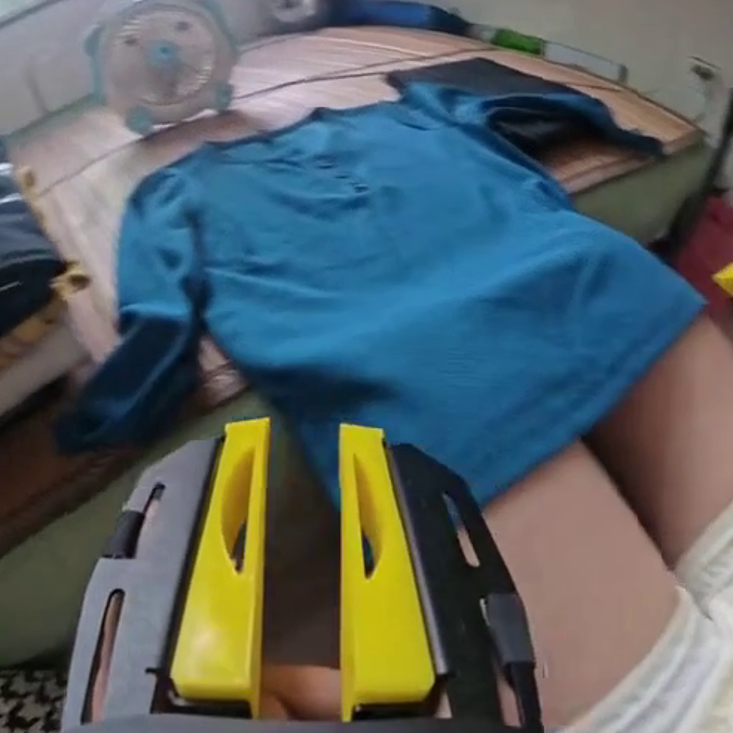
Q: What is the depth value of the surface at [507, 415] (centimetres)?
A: 27.1 centimeters or so.
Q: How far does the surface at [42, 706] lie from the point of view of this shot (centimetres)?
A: Around 22.4 centimeters.
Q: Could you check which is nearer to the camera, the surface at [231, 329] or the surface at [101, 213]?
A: The surface at [231, 329], it seems.
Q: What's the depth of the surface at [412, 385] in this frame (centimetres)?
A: It's roughly 29.1 centimeters from the lens.
